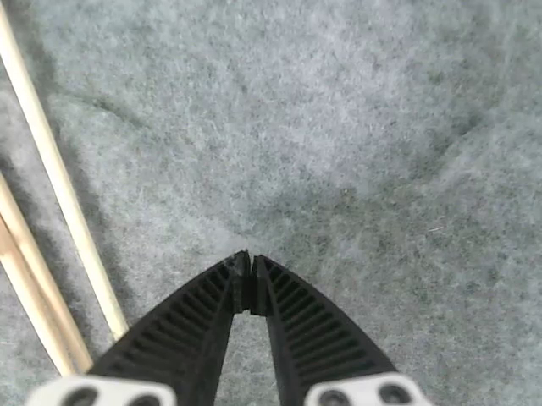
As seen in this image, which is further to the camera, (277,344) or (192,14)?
(192,14)

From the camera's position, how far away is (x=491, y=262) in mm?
148

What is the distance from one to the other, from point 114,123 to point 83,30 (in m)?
0.033

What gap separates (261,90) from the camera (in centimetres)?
13.6

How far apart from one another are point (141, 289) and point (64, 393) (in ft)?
0.246

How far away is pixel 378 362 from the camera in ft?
0.275

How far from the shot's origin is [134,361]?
8.3 cm

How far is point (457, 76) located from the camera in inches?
5.49

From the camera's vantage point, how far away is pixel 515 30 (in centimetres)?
13.8

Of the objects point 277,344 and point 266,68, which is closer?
point 277,344

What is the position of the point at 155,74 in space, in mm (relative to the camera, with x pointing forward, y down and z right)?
(134, -45, -43)

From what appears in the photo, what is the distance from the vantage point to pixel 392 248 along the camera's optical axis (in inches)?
5.70

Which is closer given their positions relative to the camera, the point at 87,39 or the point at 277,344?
the point at 277,344

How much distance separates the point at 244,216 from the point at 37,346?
9.2 centimetres

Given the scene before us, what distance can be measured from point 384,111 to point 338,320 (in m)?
0.080

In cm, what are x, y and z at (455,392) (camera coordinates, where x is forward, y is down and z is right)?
(15.4, 7.6, 7.1)

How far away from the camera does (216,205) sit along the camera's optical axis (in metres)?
0.140

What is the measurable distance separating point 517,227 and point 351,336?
3.74 inches

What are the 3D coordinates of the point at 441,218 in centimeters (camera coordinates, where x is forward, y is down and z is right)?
(14.4, 0.6, 6.1)

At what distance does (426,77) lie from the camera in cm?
13.9

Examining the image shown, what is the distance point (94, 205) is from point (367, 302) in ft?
0.353
